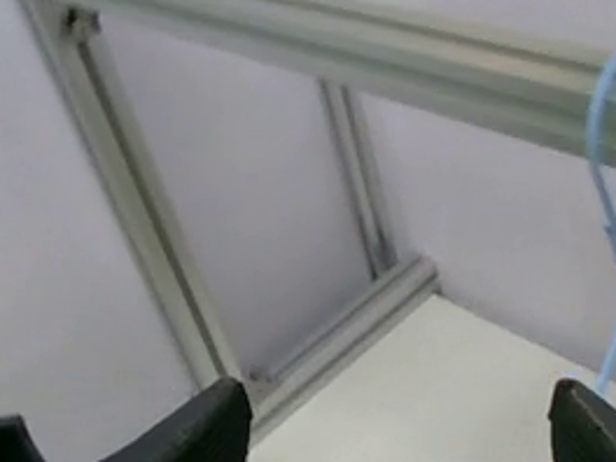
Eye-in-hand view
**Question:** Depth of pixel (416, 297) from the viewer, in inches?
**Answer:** 40.7 in

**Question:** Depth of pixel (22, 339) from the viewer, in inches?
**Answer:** 33.3 in

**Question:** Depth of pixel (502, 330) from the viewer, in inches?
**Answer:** 37.8 in

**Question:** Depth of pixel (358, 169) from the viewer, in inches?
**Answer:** 40.6 in

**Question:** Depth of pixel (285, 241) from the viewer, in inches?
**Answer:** 39.9 in

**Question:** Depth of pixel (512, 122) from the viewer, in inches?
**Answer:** 13.9 in

